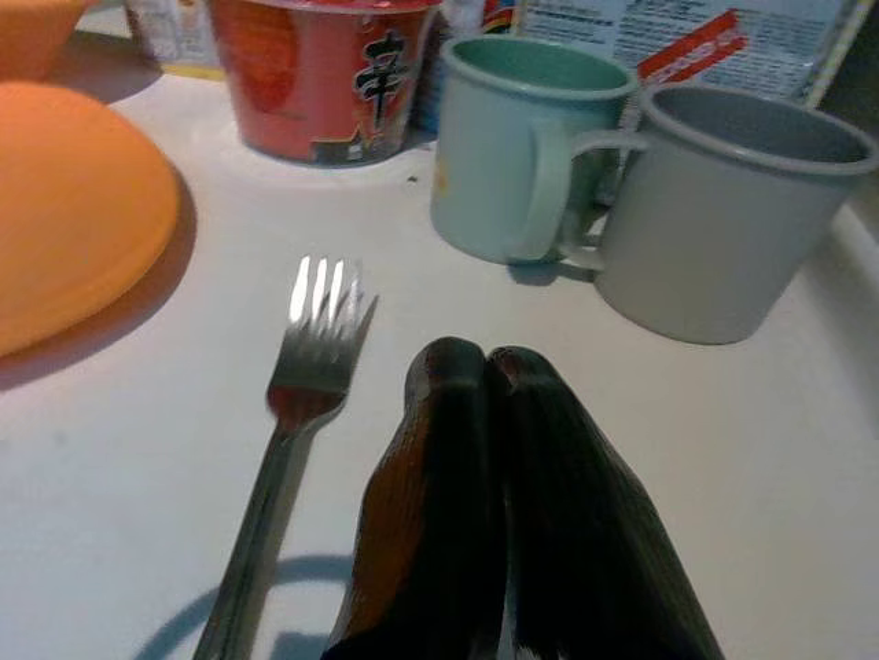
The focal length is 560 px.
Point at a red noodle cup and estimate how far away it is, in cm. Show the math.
Position in the image: (326, 72)
Opposite edges: (227, 82), (416, 82)
Size in the image = 416 - 227 = 189 px
Real size ≈ 10.4 cm
Distance = focal length · real size / size in the image = 560 · 10.4 / 189 = 30.8 cm
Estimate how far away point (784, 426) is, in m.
0.197
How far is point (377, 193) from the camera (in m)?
0.304
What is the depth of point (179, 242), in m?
0.244
